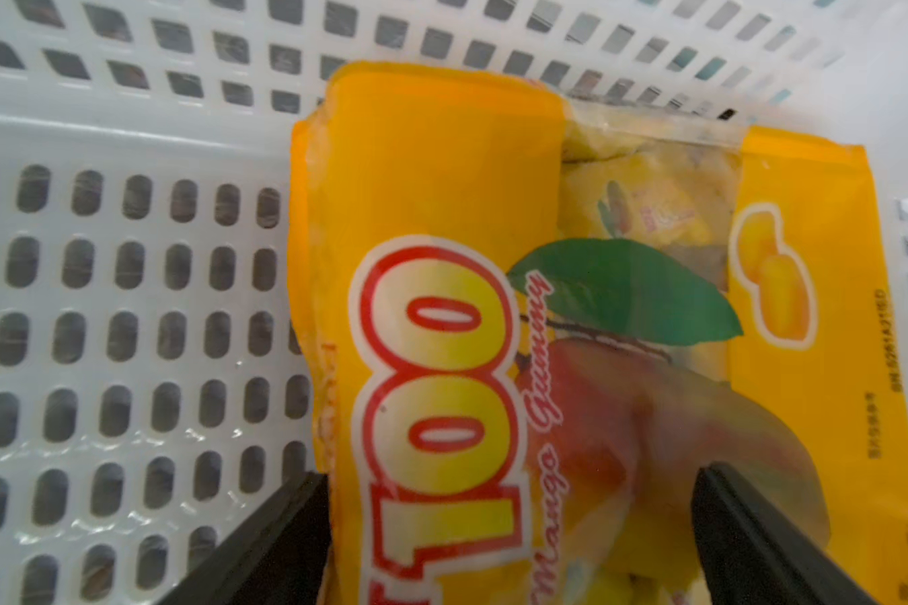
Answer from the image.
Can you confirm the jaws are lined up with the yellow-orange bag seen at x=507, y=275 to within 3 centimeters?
No.
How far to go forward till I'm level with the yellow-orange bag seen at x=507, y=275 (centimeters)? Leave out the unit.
1.9
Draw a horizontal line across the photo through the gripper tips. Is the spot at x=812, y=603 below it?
Yes.
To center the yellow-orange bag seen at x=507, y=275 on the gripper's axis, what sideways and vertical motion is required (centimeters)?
left by 0.2, then up by 4.1
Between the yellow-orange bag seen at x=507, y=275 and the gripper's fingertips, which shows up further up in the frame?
The yellow-orange bag seen at x=507, y=275.
